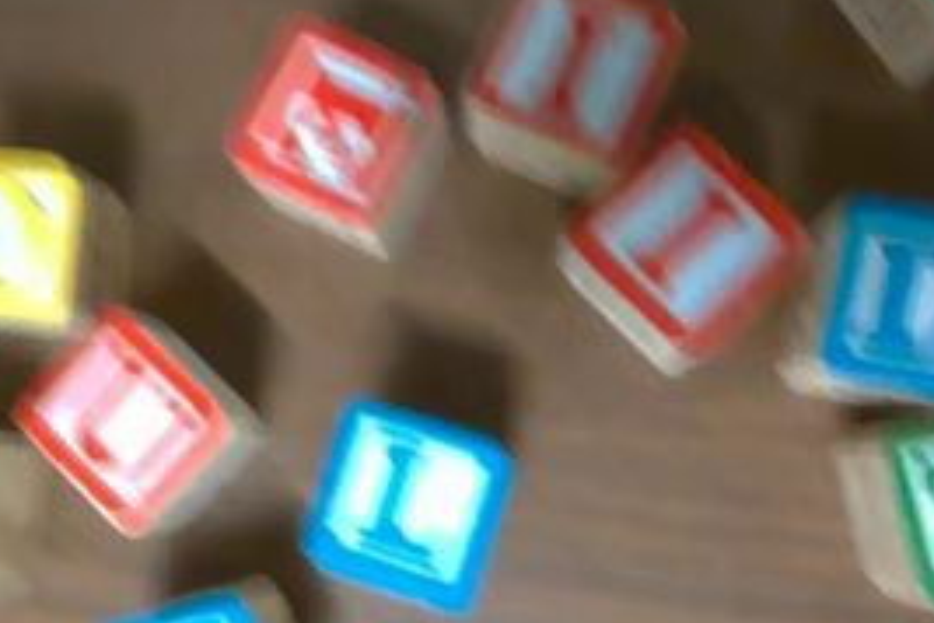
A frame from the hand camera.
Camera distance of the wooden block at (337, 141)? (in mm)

209 mm or so.

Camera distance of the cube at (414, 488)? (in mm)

203 mm or so.

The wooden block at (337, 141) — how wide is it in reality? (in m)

The wooden block at (337, 141): about 0.039 m.

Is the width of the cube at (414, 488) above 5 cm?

no

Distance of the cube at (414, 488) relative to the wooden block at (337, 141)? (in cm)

I'd say 6.5 cm.

